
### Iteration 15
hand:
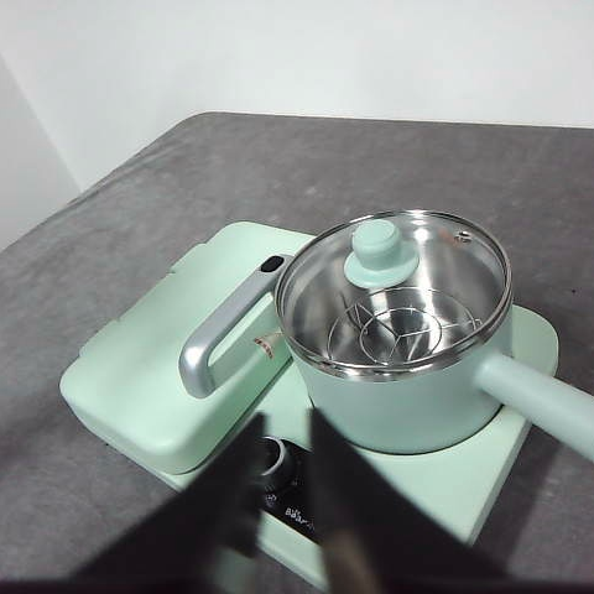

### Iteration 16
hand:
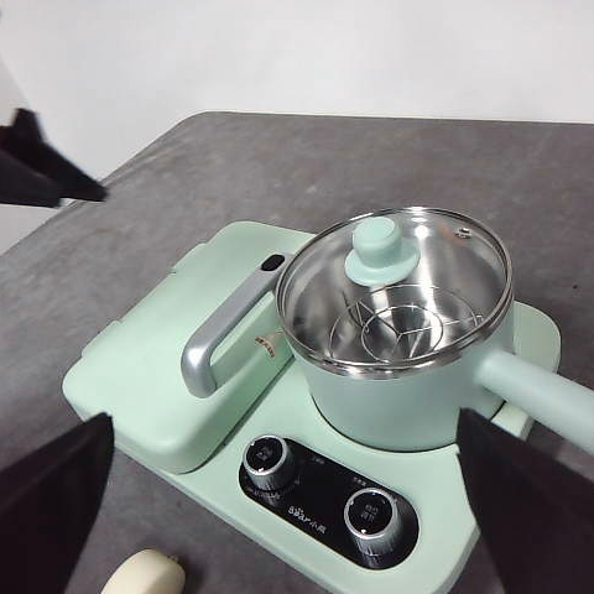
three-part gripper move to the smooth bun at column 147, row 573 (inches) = 3.7 left, 9.6 down, 7.3 forward
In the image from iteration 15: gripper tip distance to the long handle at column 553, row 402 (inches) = 9.3
